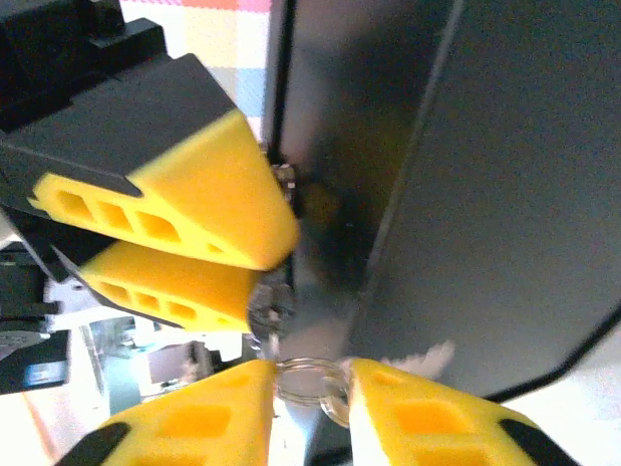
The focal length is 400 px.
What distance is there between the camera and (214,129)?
9.8cm

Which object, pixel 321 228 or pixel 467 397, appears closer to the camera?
pixel 467 397

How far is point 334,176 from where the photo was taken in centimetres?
10.4

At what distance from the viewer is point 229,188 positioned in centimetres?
9.6

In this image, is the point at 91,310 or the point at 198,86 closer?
the point at 198,86

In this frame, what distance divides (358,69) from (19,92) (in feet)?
0.30

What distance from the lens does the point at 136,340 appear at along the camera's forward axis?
1024 millimetres

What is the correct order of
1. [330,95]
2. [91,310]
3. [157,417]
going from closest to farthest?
[157,417], [330,95], [91,310]

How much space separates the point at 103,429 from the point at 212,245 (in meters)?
0.05

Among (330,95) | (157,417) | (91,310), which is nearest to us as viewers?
(157,417)

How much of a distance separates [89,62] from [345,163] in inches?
3.33

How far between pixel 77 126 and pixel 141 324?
1.02m

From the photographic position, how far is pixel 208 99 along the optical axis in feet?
0.35

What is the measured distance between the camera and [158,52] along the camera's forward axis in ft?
0.42

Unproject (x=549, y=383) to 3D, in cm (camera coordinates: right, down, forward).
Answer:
(14.5, 9.1, 24.0)

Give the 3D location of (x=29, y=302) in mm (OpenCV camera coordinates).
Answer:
(-262, 65, 361)

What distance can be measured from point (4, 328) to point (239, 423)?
0.39m

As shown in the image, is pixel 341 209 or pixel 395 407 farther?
pixel 341 209

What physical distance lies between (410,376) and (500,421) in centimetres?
2.0

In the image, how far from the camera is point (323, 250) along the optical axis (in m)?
0.12

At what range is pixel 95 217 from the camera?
0.10m

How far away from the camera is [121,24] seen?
0.12m

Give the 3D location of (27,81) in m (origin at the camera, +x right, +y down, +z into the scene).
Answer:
(-0.078, -0.041, 0.106)
